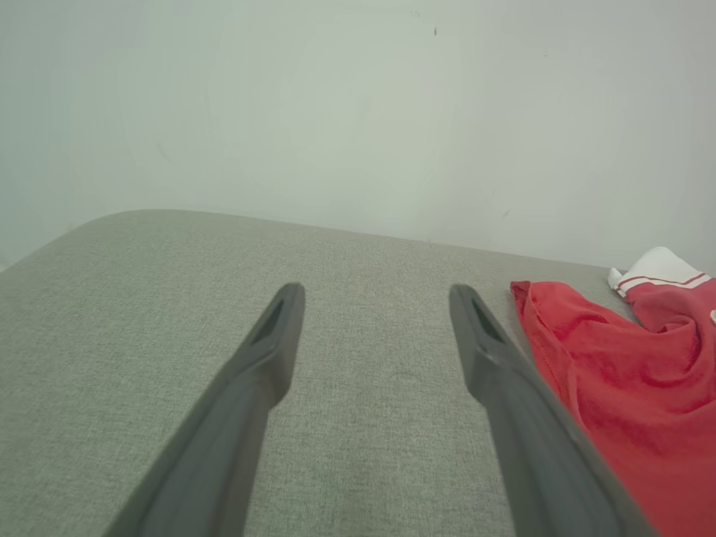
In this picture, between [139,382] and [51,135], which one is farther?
[51,135]

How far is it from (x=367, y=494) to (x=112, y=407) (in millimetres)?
152

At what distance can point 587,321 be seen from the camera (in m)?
0.288

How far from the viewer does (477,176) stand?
0.607 metres

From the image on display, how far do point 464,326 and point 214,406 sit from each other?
61 mm

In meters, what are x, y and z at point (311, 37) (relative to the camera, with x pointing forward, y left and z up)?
(0.525, 0.067, 0.330)

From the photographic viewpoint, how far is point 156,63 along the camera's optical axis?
541mm

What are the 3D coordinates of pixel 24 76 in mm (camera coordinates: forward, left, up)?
(549, 516, 298)

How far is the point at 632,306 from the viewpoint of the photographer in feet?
1.194

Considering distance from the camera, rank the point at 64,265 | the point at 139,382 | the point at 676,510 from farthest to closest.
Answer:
the point at 64,265
the point at 139,382
the point at 676,510

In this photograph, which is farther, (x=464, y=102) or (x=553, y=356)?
(x=464, y=102)

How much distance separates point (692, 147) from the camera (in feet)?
1.896

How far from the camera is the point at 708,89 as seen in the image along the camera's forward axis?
0.539 metres

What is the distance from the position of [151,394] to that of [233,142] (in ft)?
1.555

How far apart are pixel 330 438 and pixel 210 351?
0.340 feet

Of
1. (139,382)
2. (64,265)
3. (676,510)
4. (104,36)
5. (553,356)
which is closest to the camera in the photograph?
(676,510)

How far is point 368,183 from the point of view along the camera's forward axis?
61.5 cm

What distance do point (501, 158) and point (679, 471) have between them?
50.7 centimetres

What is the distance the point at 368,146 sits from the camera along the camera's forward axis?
589 millimetres

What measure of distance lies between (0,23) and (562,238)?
0.963 meters

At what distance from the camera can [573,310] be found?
29.4 cm

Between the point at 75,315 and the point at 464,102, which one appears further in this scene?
the point at 464,102

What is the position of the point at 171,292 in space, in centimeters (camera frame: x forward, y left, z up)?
(29.7, 15.3, -2.0)
